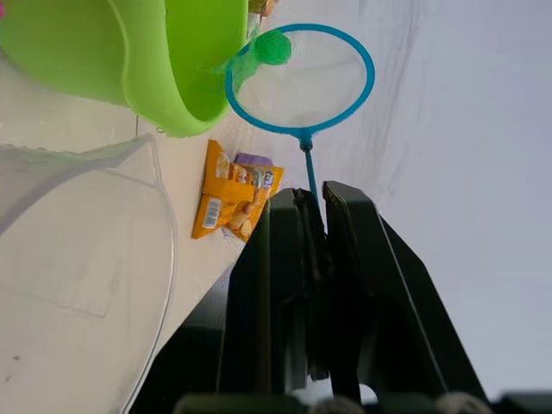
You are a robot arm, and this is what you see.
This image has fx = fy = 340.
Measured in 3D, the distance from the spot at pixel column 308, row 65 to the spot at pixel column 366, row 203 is 5.3 inches.
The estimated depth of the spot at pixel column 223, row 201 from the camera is 17.4 inches.
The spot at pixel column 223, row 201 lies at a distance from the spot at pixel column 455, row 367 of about 15.6 inches.
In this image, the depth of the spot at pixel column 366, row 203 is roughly 3.0 inches.
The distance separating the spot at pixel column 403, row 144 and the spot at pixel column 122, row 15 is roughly 25.5 inches.
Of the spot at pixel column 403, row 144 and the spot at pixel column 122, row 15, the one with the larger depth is the spot at pixel column 403, row 144.
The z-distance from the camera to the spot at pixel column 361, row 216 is 2.8 inches.
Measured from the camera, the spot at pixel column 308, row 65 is 7.3 inches away.
